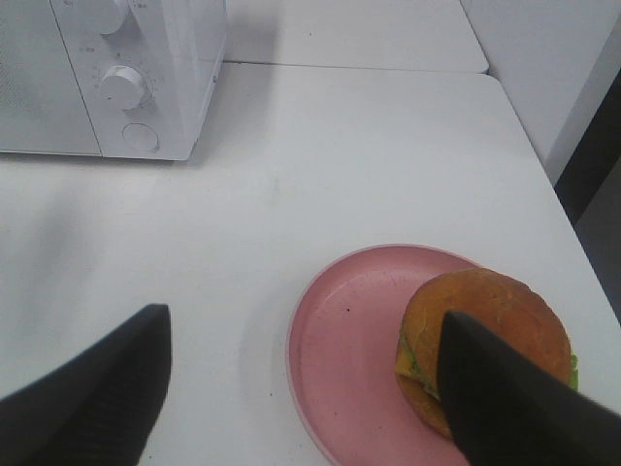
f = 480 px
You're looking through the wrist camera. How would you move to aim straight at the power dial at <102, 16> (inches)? left: 6.4 inches, up: 3.2 inches
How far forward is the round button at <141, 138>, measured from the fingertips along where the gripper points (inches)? 15.8 inches
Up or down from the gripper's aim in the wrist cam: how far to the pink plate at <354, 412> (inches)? down: 7.0 inches
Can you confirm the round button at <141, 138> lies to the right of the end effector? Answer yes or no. no
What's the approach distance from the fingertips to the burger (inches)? 5.8 inches
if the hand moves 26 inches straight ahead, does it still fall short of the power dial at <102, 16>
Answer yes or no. no
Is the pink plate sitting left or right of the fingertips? right
